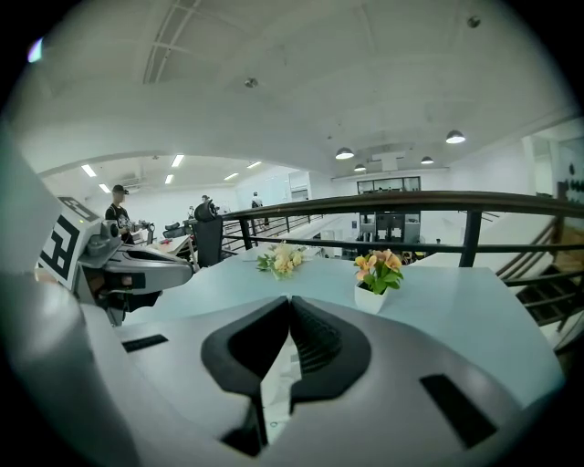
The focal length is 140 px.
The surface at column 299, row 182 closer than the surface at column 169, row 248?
No
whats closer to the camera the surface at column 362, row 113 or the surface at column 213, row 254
The surface at column 213, row 254
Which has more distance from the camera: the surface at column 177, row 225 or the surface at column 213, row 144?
The surface at column 177, row 225
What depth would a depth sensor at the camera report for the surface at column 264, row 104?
8.1 feet
